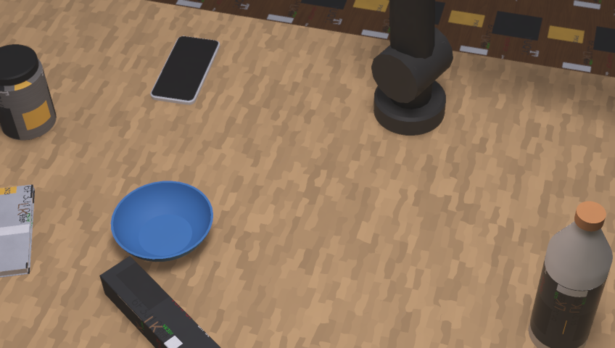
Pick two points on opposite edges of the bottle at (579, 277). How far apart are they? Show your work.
Physical size ≈ 6.6 cm
Edges: (542, 269), (604, 284)
Apparent size = √((604 − 542)² + (284 − 269)²) = 64 px
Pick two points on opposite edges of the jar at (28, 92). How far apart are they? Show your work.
Physical size ≈ 13.2 cm
Edges: (28, 47), (28, 139)
Apparent size = 139 − 47 = 92 px
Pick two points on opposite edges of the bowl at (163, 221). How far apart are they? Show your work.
Physical size ≈ 12.8 cm
Edges: (111, 221), (212, 221)
Apparent size = 212 − 111 = 101 px
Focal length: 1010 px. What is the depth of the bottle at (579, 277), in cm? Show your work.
Depth = focal length × physical size ÷ apparent size = 1010 × 6.6 ÷ 64 = 104.2 cm
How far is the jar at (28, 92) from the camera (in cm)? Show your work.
Depth = focal length × physical size ÷ apparent size = 1010 × 13.2 ÷ 92 = 144.9 cm
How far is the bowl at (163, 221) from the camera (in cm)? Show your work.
Depth = focal length × physical size ÷ apparent size = 1010 × 12.8 ÷ 101 = 128.0 cm
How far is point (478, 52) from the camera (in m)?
2.669
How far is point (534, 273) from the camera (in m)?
1.262
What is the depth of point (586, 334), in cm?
115.9
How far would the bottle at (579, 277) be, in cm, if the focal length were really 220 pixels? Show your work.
Depth = focal length × physical size ÷ apparent size = 220 × 6.6 ÷ 64 = 22.7 cm
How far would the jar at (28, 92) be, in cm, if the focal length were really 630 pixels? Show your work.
Depth = focal length × physical size ÷ apparent size = 630 × 13.2 ÷ 92 = 90.4 cm
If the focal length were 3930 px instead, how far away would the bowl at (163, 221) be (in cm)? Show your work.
Depth = focal length × physical size ÷ apparent size = 3930 × 12.8 ÷ 101 = 498.1 cm
